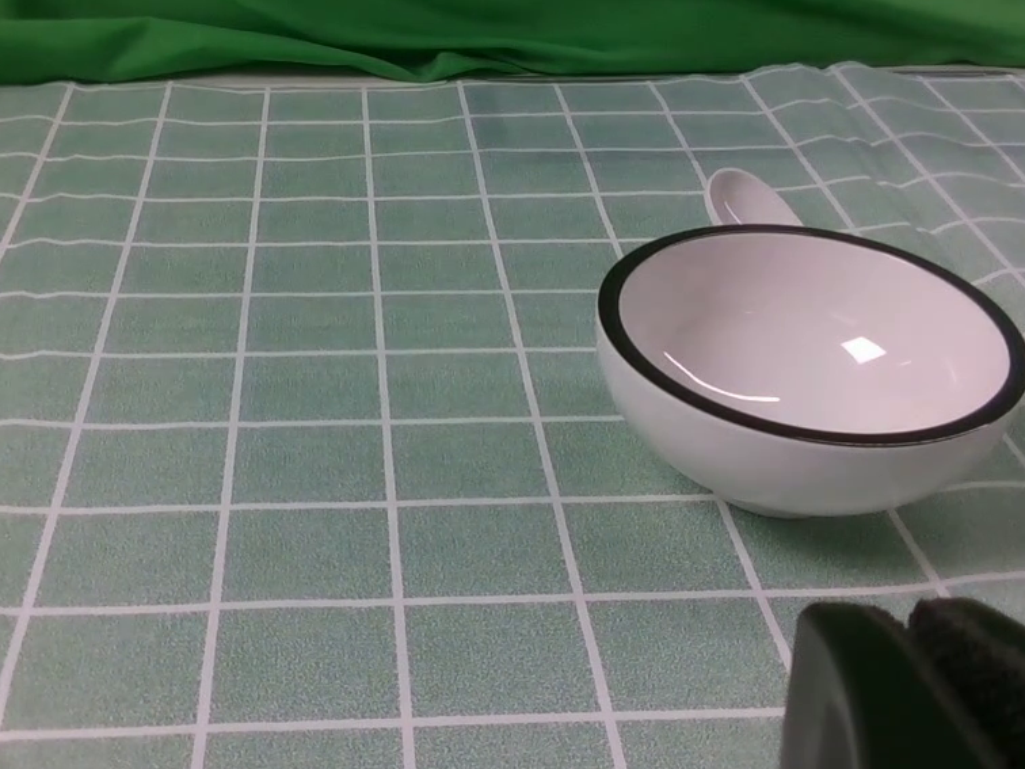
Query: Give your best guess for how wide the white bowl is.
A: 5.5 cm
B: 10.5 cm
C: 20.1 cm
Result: B
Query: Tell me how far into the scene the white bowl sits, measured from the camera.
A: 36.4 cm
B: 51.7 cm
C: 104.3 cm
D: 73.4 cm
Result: A
